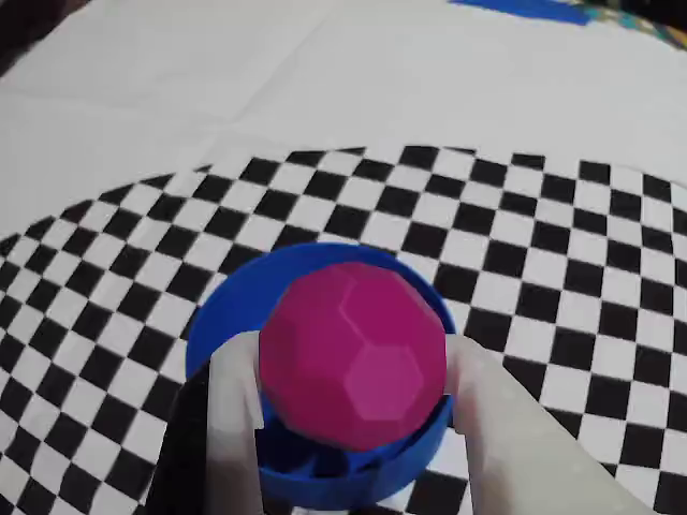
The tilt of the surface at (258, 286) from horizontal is 86 degrees.
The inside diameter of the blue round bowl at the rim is 100 mm.
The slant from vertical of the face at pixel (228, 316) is 5 degrees.
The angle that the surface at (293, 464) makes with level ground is 2 degrees.
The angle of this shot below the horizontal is 51 degrees.
